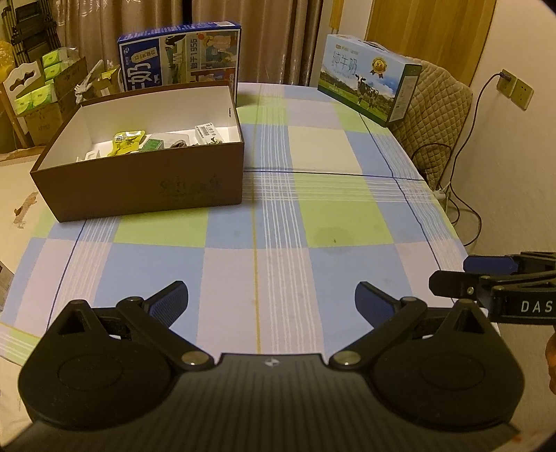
### How do the spot at (101, 237) and the spot at (424, 134) compare, which is closer to the camera?
the spot at (101, 237)

### How do the spot at (387, 331) and the spot at (217, 344) compare, which is closer to the camera?
the spot at (387, 331)

### How do the spot at (440, 257) and the spot at (340, 132) compare, which is closer to the camera?
the spot at (440, 257)

### Calculate the distance from the spot at (424, 134) to the spot at (387, 331).
103.5 centimeters

### Tell me the distance from the viewpoint to the spot at (133, 331).
7.0 centimeters

### The spot at (440, 257) and the spot at (101, 237): distance?
56.6 centimeters

### How far apart are the spot at (340, 132) and the spot at (217, 344) in real space, point to point?
55.1 centimeters

